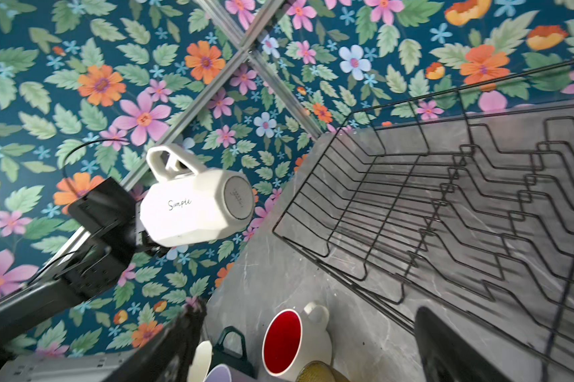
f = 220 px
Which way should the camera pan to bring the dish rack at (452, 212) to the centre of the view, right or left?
right

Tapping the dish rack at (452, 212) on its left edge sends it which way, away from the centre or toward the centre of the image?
away from the centre

